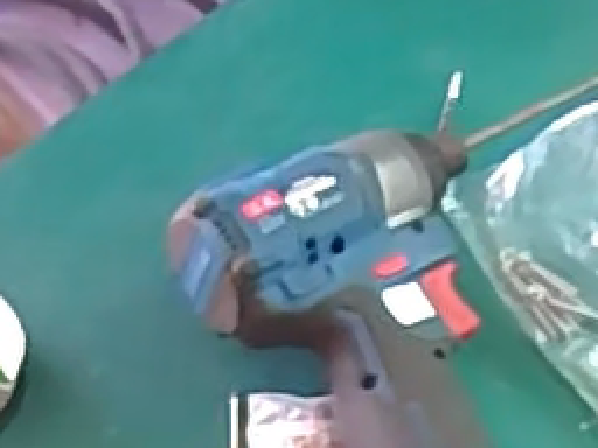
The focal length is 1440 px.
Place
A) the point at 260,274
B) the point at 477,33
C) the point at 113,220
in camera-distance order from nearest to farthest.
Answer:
the point at 260,274 → the point at 113,220 → the point at 477,33

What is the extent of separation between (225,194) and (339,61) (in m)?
0.158

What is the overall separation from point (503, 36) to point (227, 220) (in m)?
0.214

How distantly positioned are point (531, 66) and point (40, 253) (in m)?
0.244

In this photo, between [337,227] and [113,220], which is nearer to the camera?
[337,227]

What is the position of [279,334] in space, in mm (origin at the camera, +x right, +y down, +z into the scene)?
(-7, 42, 538)

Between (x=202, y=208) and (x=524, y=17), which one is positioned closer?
(x=202, y=208)

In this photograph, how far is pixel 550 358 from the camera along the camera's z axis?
0.581 m

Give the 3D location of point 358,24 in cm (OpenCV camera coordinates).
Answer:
(2.8, -9.4, 68.2)

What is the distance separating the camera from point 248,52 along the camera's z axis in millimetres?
666

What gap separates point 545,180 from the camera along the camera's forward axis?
57.5 centimetres

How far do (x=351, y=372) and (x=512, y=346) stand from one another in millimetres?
88

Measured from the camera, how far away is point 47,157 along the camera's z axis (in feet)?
2.056

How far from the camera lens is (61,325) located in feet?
1.933

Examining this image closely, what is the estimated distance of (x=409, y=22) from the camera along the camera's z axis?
68.5cm

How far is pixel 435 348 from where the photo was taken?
20.80 inches

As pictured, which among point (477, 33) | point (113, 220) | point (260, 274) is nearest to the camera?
point (260, 274)

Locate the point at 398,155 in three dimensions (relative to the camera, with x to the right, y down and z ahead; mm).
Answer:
(39, -27, 573)

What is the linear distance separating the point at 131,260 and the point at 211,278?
0.273 ft

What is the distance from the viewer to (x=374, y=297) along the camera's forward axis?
538 millimetres

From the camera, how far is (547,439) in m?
0.561

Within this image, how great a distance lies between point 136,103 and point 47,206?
6.7 cm

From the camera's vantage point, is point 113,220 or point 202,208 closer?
point 202,208
